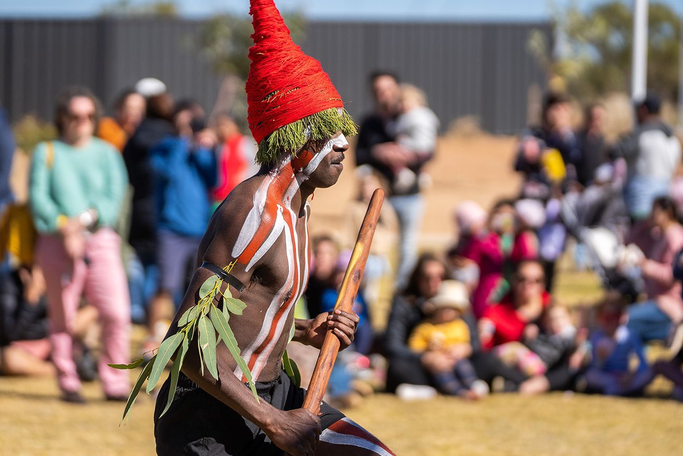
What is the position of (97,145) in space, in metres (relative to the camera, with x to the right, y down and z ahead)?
(-1.68, -0.57, 13.62)

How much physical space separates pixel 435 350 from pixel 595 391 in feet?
4.08

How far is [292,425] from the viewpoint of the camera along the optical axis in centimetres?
565

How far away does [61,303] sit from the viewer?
1329 centimetres

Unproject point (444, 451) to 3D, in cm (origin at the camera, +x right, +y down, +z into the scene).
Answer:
(60, 130, 1151)

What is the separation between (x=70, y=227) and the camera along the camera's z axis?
12933 mm

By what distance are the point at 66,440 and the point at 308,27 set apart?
46.7 metres

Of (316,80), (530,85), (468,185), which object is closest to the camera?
(316,80)

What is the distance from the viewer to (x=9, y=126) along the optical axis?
1551 centimetres

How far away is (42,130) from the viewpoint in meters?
51.8

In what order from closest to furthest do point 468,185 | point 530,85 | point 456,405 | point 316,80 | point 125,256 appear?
point 316,80 < point 456,405 < point 125,256 < point 468,185 < point 530,85

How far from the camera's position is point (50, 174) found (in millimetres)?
13273

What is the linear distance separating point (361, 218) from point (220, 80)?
36.0 m

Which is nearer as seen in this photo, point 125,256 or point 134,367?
point 134,367

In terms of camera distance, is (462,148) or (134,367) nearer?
(134,367)

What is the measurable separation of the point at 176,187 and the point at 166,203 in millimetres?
149

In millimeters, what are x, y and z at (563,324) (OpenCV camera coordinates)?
(1721, 746, 15346)

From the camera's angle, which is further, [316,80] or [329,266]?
[329,266]

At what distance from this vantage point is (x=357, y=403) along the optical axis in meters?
13.8

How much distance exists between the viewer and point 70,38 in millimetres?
55418

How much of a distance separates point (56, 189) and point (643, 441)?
424 centimetres

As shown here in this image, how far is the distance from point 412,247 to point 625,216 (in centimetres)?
359

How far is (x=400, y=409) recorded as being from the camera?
45.3ft
